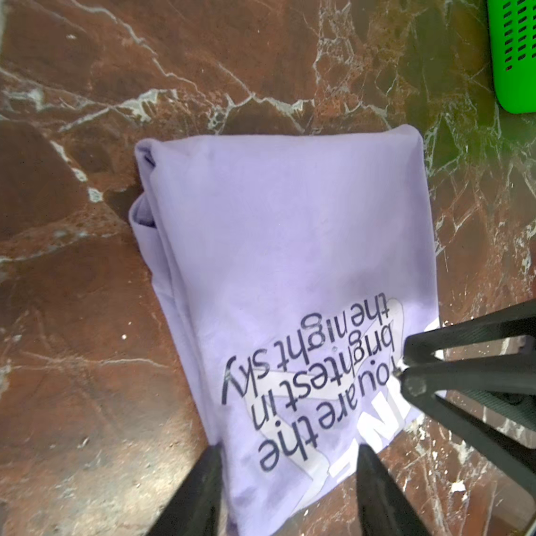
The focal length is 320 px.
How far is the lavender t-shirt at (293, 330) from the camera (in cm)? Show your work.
Real size ≈ 18.4 cm
Opposite edges: (270, 136), (315, 501)
Apparent size = √((315 − 270)² + (501 − 136)²) = 368 px
Distance from the camera = focal length × real size ÷ apparent size = 320 × 18.4 ÷ 368 = 16.0 cm
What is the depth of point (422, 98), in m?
0.269
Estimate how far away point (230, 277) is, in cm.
15.2
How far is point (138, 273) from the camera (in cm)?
15.4
